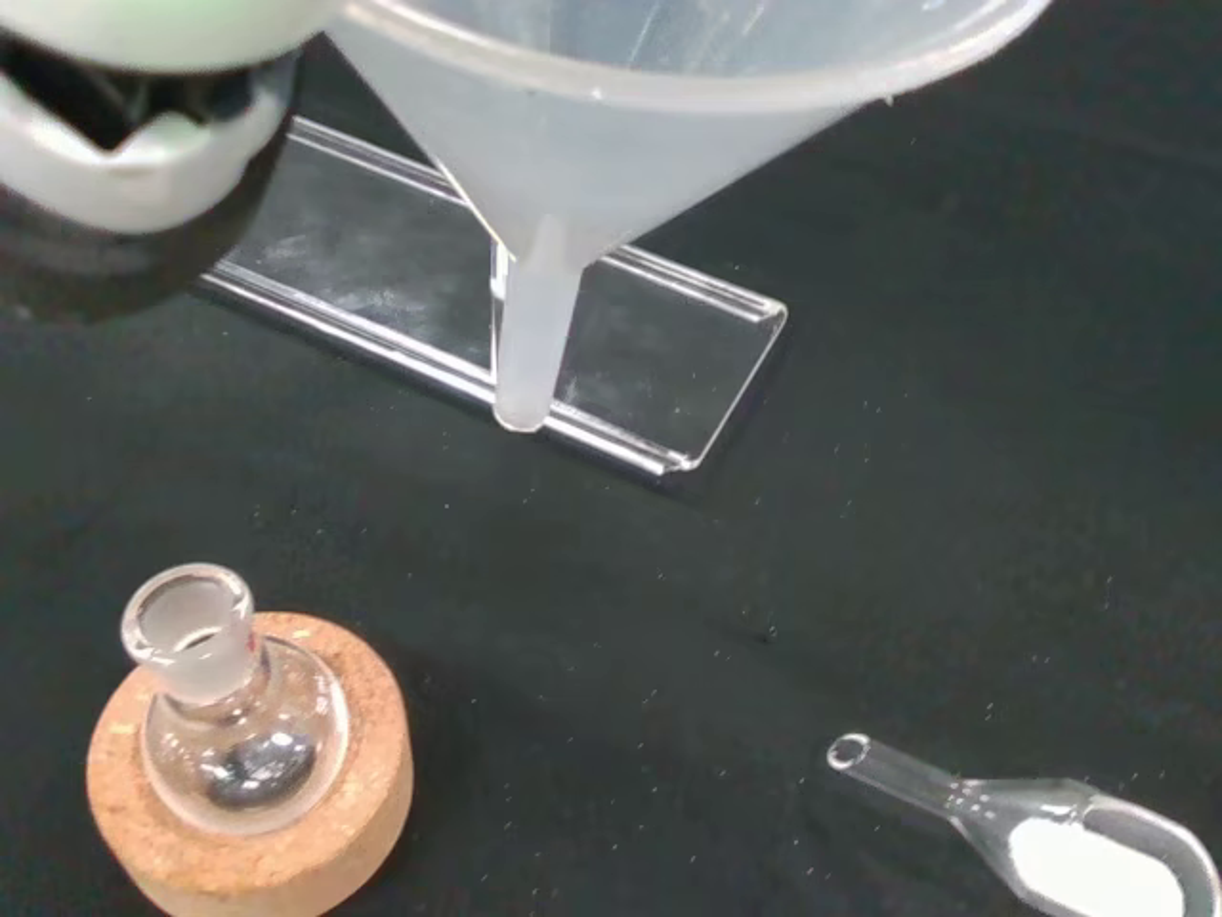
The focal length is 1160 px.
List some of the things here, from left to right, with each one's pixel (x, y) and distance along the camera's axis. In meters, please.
small glass flask: [245, 732]; 0.281 m
cork ring stand: [304, 868]; 0.282 m
clear acrylic tray: [356, 243]; 0.469 m
glass weighing funnel: [1066, 847]; 0.326 m
white powder: [1089, 874]; 0.322 m

